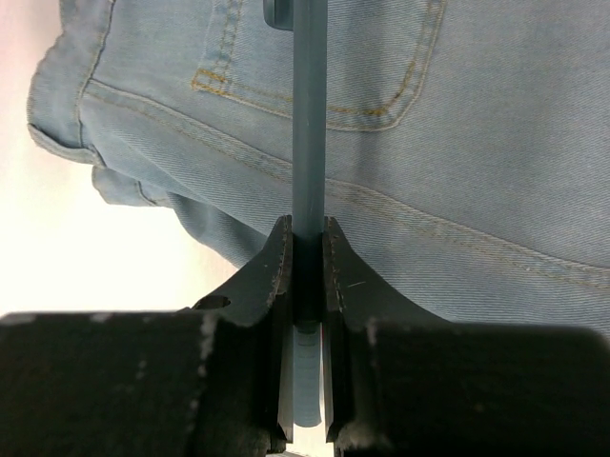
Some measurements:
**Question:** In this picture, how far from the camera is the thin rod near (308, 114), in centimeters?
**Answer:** 13.1

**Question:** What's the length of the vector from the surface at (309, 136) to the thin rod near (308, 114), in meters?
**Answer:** 0.008

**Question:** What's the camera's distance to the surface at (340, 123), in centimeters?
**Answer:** 17.8

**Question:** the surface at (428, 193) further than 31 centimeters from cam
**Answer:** Nope

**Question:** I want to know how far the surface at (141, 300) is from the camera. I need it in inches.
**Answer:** 10.9

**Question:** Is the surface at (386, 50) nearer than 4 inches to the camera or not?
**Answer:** Nope

